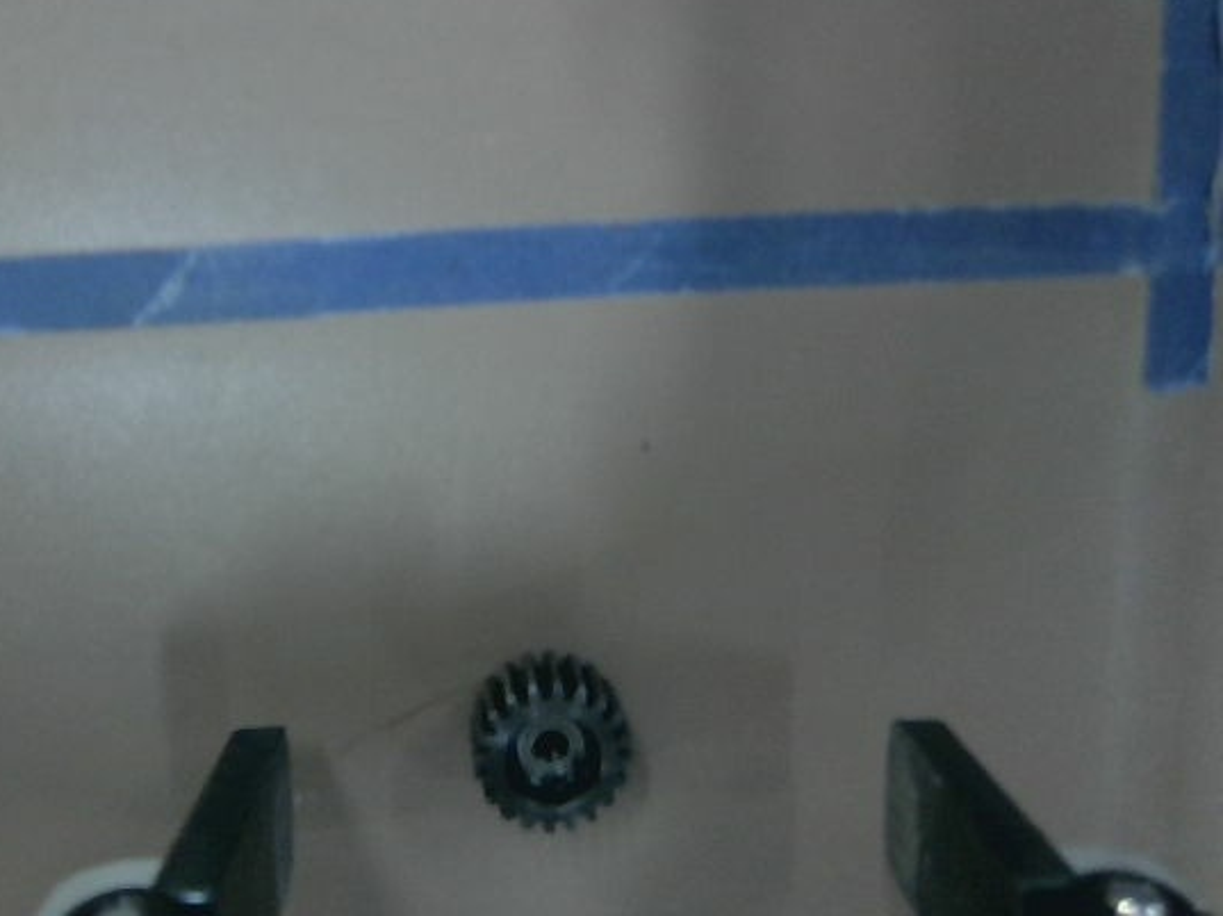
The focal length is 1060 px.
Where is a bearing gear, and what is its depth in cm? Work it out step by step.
Location: (552, 732)
Opposite edges: (522, 660), (575, 820)
Size in the image = √((575 - 522)² + (820 - 660)²) = 169 px
Actual size ≈ 2.4 cm
Depth = focal length × actual size / size in the image = 1060 × 2.4 / 169 = 15.1 cm
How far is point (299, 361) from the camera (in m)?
0.14
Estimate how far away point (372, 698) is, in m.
0.15
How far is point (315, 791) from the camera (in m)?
0.15
